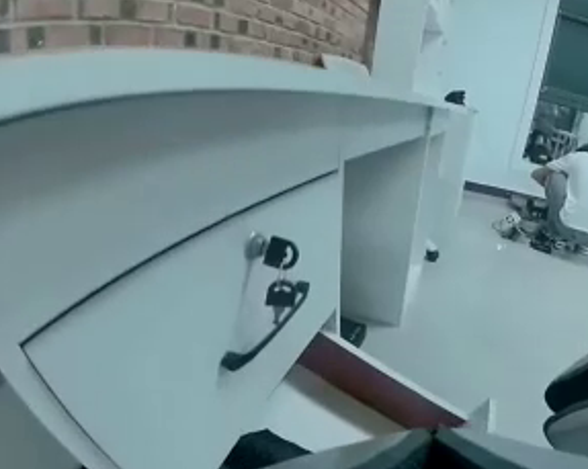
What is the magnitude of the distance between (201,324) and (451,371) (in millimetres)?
908

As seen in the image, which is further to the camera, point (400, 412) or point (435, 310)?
point (435, 310)

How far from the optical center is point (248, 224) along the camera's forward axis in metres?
0.227

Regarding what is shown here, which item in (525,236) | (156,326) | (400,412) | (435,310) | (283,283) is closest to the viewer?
(156,326)

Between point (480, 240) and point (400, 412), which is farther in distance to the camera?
point (480, 240)

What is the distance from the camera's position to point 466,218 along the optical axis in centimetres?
201.4

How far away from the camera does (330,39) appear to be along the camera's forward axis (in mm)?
1314

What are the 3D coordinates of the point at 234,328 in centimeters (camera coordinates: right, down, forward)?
(-4.5, 6.6, 22.9)

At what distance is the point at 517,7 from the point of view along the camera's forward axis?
6.248ft

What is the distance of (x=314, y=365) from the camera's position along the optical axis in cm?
48.4

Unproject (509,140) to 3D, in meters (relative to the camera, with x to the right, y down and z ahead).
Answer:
(1.838, -0.938, 2.306)

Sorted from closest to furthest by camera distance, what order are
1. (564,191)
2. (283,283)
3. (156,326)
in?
(156,326) < (283,283) < (564,191)

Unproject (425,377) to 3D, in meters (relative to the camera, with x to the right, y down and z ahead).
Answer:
(0.377, 0.443, 0.823)

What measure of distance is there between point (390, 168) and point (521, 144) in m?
2.339

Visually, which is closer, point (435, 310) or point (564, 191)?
point (435, 310)

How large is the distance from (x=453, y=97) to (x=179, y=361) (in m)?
1.956

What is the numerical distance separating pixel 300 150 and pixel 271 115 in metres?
0.049

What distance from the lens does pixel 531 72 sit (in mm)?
2018

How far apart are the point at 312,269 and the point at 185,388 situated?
0.576 feet

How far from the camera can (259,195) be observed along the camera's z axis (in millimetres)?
231

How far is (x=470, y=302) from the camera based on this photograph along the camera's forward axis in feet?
3.716

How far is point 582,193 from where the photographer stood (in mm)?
1230

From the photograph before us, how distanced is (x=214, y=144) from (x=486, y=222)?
7.379 feet
